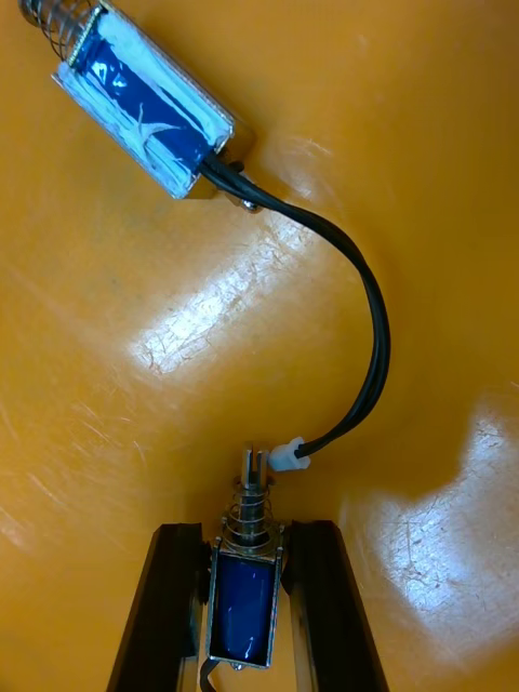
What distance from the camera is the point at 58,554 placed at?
0.389ft

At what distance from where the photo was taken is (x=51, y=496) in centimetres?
11.3

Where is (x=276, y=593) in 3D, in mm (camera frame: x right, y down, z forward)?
(6, 57, 93)

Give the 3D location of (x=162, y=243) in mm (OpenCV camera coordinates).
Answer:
(-18, -19, 87)

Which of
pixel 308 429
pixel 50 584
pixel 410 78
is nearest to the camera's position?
pixel 410 78

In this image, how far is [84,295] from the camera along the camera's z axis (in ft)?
0.307

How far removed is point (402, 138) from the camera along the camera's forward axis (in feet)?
0.238

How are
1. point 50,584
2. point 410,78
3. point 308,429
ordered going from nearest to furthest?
point 410,78
point 308,429
point 50,584

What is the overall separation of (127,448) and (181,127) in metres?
0.073

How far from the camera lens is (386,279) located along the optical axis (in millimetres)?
80

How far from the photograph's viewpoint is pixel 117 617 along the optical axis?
0.122 m

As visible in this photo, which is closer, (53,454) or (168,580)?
(168,580)

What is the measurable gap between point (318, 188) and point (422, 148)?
0.019 m

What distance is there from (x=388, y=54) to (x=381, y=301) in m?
0.041

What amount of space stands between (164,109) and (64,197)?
34 mm

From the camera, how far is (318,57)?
7.2 centimetres

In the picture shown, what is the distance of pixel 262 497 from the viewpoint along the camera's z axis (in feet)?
0.306

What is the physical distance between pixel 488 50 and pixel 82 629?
0.562ft

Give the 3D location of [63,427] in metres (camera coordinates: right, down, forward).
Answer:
(-0.046, 0.023, 0.105)

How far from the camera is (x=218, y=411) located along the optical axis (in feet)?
0.313

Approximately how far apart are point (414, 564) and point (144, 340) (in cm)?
8.1

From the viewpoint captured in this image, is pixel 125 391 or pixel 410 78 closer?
pixel 410 78
